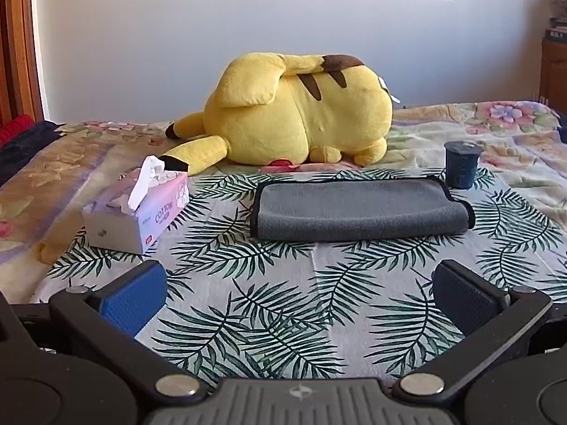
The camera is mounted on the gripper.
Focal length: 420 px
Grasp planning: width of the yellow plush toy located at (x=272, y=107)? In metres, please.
0.208 metres
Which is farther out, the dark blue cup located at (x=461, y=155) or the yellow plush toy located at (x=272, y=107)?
the yellow plush toy
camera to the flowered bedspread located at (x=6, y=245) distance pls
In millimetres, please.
468 millimetres
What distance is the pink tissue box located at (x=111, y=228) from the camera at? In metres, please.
0.461 metres
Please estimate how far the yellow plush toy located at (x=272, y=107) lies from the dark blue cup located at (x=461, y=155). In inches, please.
13.9 inches
